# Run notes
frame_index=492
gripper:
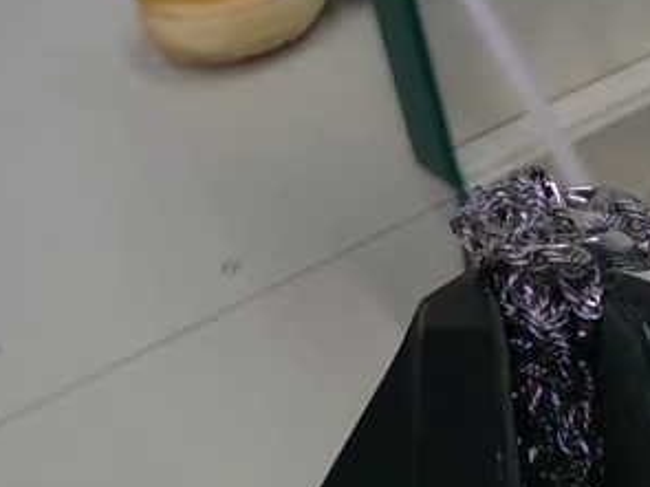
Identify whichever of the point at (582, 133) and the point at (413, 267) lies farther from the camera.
point at (413, 267)
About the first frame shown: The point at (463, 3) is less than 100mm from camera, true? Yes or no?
No
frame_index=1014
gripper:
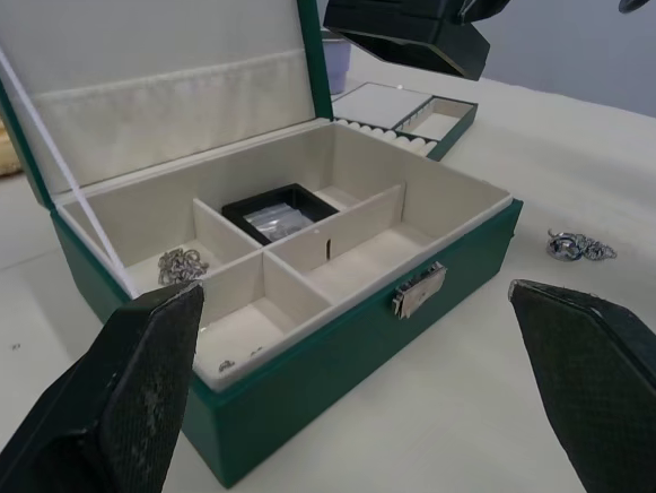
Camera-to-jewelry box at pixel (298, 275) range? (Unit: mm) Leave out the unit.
240
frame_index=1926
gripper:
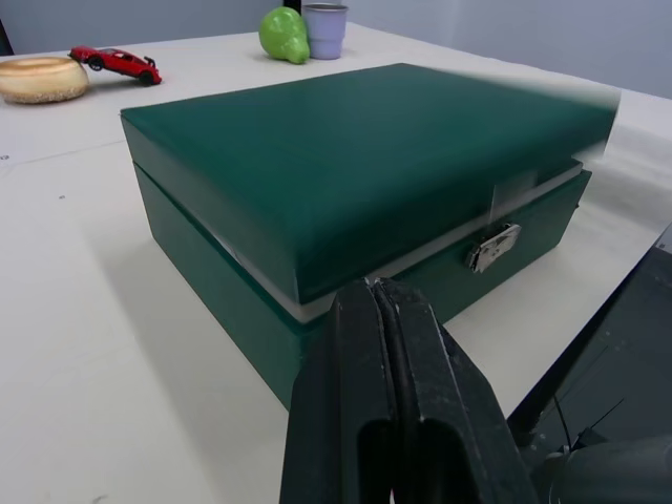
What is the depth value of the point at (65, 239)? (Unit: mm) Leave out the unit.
255
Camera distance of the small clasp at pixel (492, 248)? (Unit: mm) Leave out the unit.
197
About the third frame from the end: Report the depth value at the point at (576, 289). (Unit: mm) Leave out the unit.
85
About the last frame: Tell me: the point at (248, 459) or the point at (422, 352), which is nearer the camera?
point at (422, 352)
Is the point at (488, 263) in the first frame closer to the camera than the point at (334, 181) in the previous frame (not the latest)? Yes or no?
Yes
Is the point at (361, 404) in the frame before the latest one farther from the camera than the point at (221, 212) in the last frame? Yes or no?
Yes
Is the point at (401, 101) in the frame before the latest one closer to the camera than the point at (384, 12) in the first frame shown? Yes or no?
No
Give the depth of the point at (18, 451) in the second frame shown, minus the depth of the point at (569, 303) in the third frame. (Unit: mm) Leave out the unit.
-180
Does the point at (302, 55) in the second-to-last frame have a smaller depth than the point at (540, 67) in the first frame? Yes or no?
No
